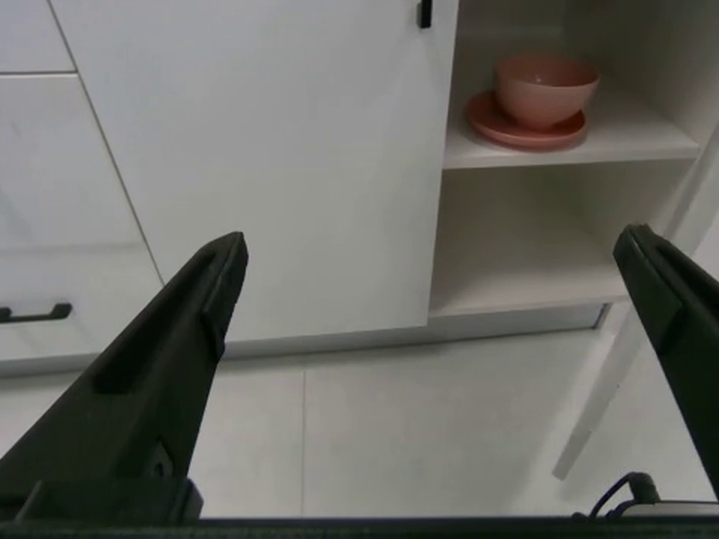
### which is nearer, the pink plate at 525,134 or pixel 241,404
the pink plate at 525,134

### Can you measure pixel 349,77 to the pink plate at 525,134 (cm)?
26.7 cm

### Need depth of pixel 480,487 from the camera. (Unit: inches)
28.1 in

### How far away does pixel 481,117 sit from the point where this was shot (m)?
0.687 m

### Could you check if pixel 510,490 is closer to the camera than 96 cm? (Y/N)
Y

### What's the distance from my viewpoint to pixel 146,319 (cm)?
9.5 cm

